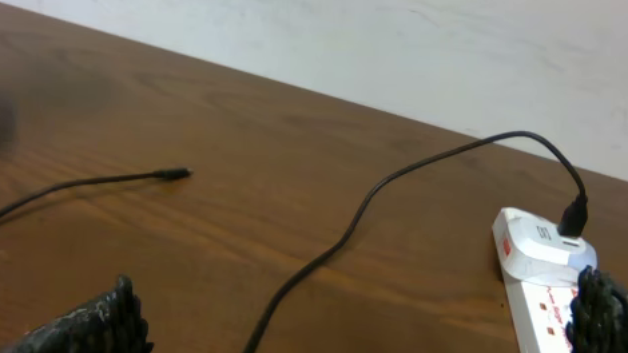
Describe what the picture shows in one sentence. A black cable is plugged into a white device on a brown wooden table, with another cable end lying to the left and dark ridged gripper fingers at the bottom edge.
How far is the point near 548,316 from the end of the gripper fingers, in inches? 10.8
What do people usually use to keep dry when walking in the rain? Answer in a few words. An umbrella or raincoat
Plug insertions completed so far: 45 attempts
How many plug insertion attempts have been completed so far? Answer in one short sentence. 45 attempts have been completed so far.
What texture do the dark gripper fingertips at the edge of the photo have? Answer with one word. Ridged
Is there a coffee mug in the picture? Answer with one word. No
